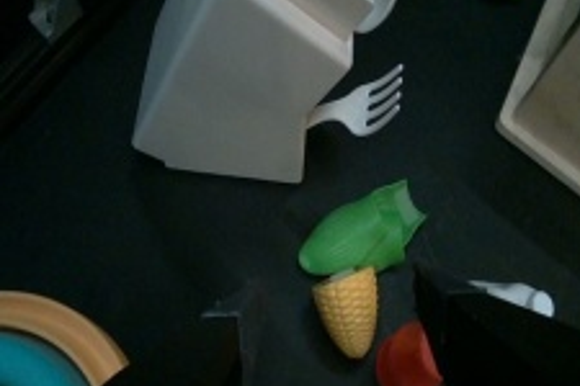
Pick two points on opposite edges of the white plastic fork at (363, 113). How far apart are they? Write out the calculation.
Physical span ≈ 2.2 cm
Edges: (352, 92), (373, 133)
Span in the image = sqrt((373 - 352)^2 + (133 - 92)^2) = 46 px
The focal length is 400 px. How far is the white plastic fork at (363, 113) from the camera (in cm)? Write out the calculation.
Distance from the camera = focal length * physical span / span in the image = 400 * 2.2 / 46 = 19.1 cm
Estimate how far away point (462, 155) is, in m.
0.291
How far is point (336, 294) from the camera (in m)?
0.222
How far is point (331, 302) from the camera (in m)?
0.223
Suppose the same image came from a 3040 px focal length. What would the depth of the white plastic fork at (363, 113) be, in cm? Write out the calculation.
Distance from the camera = focal length * physical span / span in the image = 3040 * 2.2 / 46 = 145.4 cm
